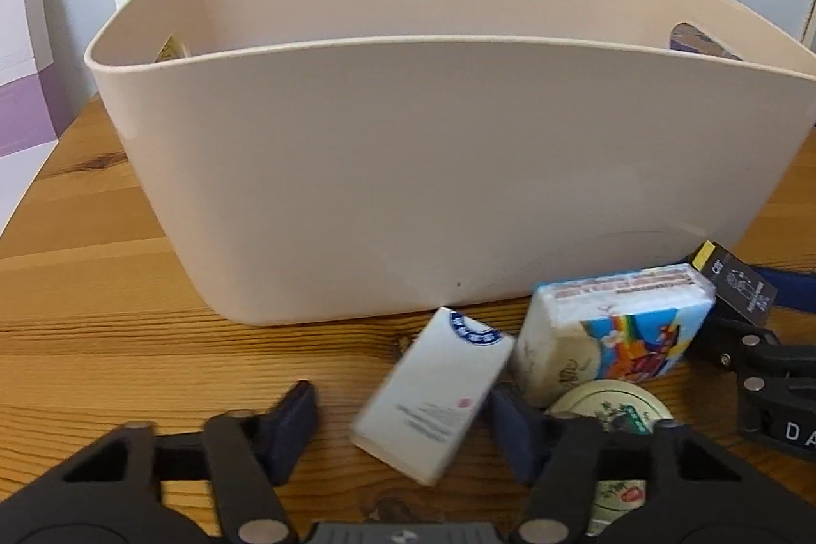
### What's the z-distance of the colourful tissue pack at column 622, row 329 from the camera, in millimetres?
139 millimetres

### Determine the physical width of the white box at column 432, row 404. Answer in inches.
1.2 inches

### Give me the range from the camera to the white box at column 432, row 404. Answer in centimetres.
14.5 centimetres

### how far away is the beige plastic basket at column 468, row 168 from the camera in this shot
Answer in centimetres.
12.4 centimetres

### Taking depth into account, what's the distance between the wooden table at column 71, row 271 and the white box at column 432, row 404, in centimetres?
19.6 centimetres

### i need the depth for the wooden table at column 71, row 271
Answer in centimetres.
20.5 centimetres

